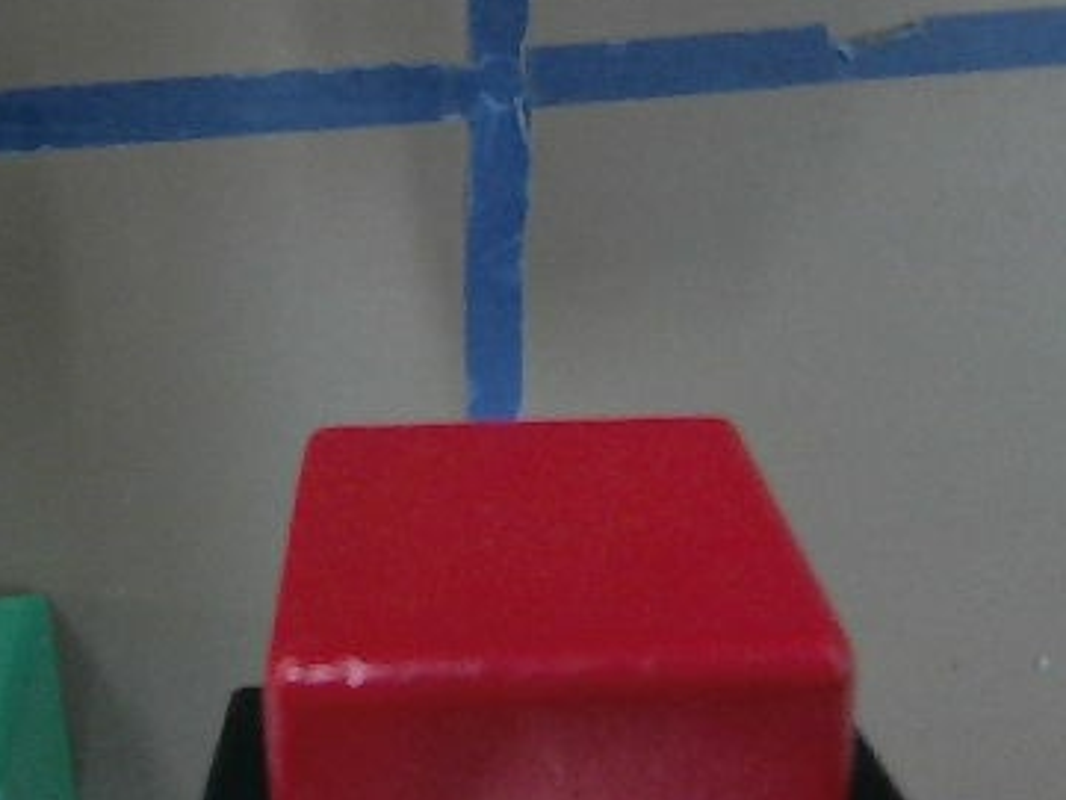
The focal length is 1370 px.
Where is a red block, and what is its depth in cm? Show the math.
Location: (562, 668)
Edges: (267, 695), (848, 695)
Apparent span = 848 − 267 = 581 px
True span ≈ 4.9 cm
Depth = focal length × true span ÷ apparent span = 1370 × 4.9 ÷ 581 = 11.6 cm
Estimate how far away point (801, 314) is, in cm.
23.8
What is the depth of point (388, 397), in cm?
23.1
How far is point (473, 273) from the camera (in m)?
0.226
